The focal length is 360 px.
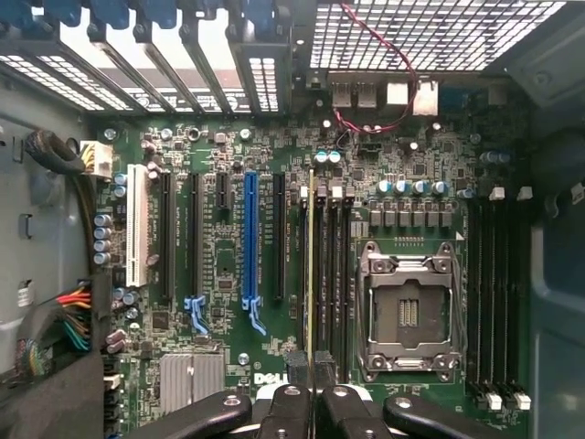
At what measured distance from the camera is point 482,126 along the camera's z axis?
26.8 cm

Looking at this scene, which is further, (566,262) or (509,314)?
(509,314)

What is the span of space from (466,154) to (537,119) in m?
0.054

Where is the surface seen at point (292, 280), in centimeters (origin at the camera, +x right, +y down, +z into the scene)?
(0.1, 4.2, 26.6)

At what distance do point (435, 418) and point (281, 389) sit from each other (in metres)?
0.045

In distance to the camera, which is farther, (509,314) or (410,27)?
(509,314)

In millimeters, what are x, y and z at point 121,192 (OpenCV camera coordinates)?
(-123, -23, 258)

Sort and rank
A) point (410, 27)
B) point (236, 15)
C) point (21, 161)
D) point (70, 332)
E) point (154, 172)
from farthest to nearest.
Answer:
1. point (154, 172)
2. point (70, 332)
3. point (21, 161)
4. point (410, 27)
5. point (236, 15)

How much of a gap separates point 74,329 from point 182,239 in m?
0.090

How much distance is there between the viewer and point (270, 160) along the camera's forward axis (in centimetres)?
26.7

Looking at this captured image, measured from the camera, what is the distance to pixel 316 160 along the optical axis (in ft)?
0.858

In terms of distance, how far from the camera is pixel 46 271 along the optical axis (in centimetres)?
22.4

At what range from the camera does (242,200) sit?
0.266 m

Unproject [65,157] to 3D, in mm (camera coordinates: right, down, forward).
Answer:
(-140, -41, 220)

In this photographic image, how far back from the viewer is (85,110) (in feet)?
0.828

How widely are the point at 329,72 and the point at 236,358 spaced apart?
210mm

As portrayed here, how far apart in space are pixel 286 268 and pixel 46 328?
152 mm

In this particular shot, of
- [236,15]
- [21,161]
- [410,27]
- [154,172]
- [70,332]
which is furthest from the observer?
[154,172]

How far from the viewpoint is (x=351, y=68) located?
23.0cm

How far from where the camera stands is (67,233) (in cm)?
24.5

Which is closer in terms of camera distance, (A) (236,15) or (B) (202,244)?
(A) (236,15)

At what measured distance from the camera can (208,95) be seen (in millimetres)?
243

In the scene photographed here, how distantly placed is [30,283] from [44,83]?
116 millimetres
